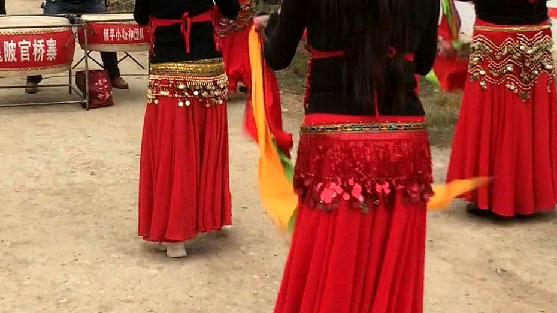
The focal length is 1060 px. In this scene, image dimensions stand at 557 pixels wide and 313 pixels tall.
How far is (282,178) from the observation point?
406 centimetres

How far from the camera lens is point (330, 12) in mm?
3335

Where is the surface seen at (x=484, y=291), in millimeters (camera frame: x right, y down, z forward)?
(995, 651, 5313)

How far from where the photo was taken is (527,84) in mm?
6130

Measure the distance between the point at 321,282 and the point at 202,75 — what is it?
2.38 metres

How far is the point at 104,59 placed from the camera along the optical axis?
35.6 feet

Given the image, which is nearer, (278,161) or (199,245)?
(278,161)

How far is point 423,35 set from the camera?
3.55 metres

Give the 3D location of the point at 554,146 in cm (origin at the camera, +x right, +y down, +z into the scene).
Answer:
(160, -7, 636)

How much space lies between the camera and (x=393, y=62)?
3.42 metres

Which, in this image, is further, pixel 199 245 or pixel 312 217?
pixel 199 245

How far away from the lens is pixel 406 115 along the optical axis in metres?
3.51

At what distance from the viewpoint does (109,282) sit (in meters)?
5.42

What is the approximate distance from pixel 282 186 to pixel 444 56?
1.89m

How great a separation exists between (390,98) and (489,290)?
215cm

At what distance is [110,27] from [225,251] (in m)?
4.37

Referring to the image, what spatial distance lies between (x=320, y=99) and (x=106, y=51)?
6.86m

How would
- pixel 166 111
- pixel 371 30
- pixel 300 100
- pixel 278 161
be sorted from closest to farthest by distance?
pixel 371 30 < pixel 278 161 < pixel 166 111 < pixel 300 100

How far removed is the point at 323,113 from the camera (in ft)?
11.5

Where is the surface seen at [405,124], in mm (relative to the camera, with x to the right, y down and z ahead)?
(413, -106, 3507)

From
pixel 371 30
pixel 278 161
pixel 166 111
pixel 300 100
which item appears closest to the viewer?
pixel 371 30

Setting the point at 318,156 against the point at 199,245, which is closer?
the point at 318,156

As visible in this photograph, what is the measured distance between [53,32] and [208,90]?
4174 millimetres
